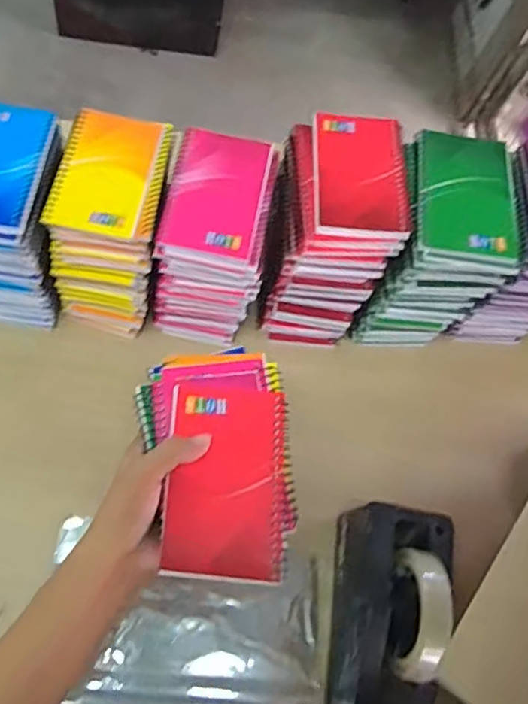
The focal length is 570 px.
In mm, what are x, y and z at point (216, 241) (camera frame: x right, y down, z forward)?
(-45, -101, 512)

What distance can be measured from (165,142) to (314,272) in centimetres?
19.4

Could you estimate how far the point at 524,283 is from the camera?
64.0cm

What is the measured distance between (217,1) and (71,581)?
224.6 cm

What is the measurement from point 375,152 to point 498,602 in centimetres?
40.1

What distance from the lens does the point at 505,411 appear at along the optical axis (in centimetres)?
80.0

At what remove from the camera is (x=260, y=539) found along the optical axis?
40.5 cm

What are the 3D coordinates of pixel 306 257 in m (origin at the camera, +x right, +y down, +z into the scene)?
(0.036, -0.091, 0.549)

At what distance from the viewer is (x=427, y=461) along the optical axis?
77.7 cm

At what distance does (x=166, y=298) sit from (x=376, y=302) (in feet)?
0.754

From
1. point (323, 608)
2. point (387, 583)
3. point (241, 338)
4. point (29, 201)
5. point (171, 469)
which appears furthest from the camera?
point (241, 338)

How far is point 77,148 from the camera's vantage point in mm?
517

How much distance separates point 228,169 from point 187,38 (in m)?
1.942

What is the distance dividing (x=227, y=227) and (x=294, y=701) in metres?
0.455

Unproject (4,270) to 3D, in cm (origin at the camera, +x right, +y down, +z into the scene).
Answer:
(-26.5, -8.5, 54.8)

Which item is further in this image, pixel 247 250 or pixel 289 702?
pixel 289 702

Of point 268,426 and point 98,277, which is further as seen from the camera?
point 98,277

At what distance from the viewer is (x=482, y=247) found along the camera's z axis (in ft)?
1.802

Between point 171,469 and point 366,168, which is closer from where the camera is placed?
point 171,469

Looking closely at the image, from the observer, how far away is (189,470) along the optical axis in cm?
41.3

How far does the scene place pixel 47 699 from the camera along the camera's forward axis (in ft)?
1.207

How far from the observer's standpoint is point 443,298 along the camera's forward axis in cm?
64.8

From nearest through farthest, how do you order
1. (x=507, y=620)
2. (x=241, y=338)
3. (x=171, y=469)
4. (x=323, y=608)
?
(x=507, y=620)
(x=171, y=469)
(x=323, y=608)
(x=241, y=338)
